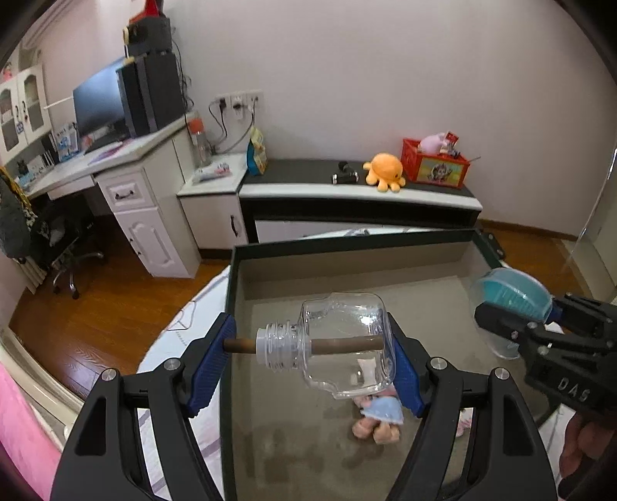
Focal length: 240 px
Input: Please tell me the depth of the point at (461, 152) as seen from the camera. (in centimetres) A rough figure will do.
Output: 109
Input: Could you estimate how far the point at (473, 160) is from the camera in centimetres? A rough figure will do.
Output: 111
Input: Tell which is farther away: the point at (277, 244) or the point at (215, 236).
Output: point at (215, 236)
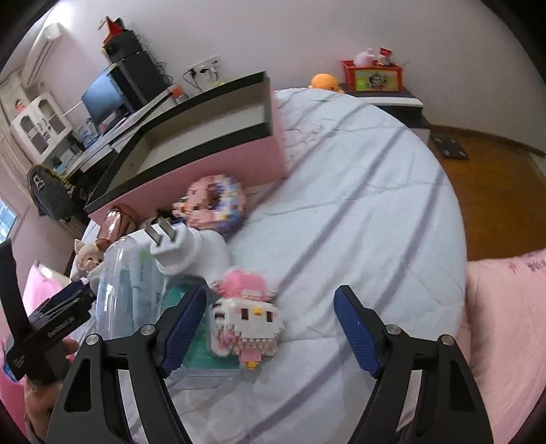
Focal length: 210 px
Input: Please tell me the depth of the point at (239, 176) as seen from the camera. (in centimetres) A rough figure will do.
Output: 19
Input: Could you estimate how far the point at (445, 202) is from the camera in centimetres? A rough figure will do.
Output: 12
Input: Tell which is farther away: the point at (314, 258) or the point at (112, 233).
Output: point at (112, 233)
